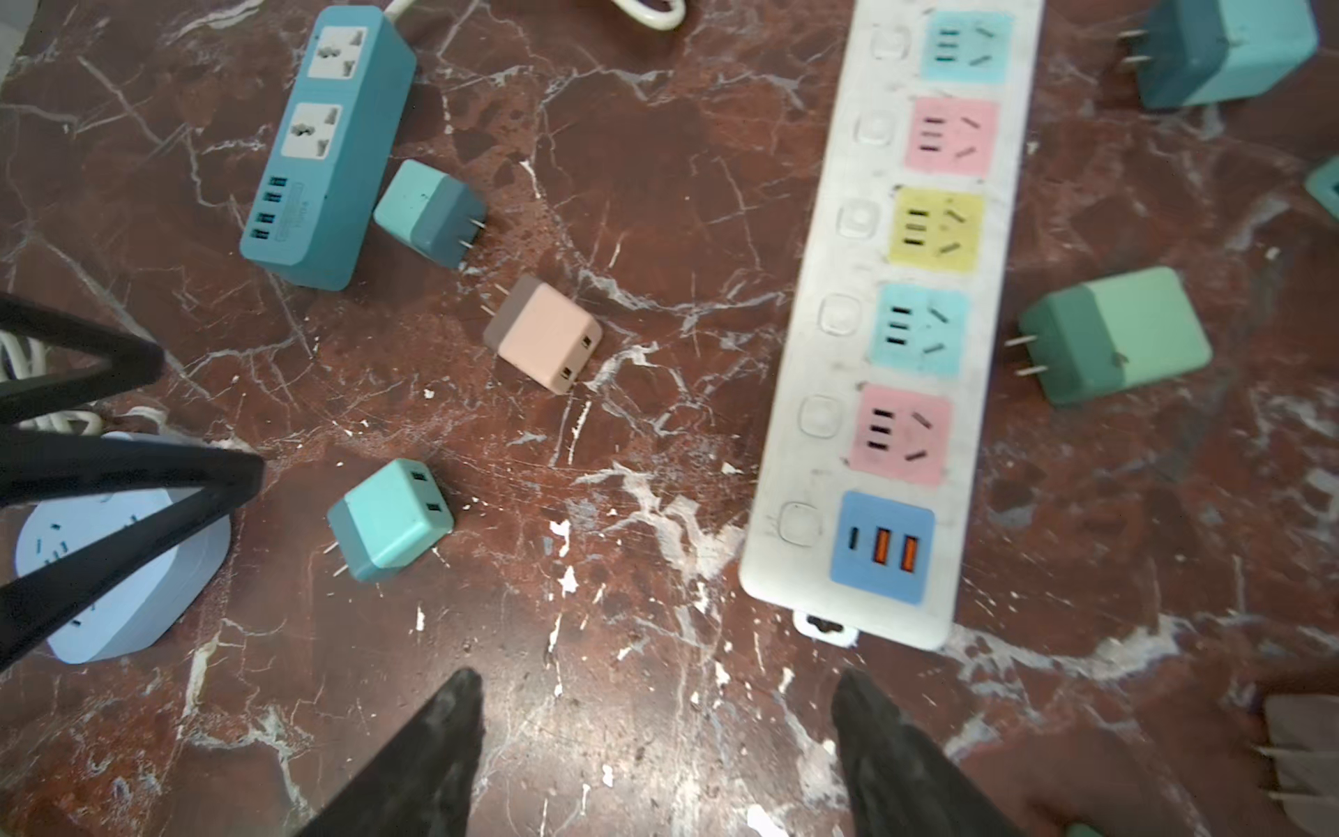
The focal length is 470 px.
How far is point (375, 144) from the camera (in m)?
0.293
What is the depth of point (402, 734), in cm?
7.6
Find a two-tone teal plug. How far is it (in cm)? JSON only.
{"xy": [1211, 50], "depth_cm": 19.6}
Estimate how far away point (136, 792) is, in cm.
26.2
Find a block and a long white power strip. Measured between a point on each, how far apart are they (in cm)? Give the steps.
Block: at (1118, 333), depth ≈ 18.3 cm
Long white power strip: at (858, 524), depth ≈ 18.7 cm
Offset across the image ≈ 12.2 cm
Depth offset = 18.7 − 18.3 = 0.4 cm
Distance = √(offset across the image² + depth offset²) = √(12.2² + 0.4²) = 12.2 cm
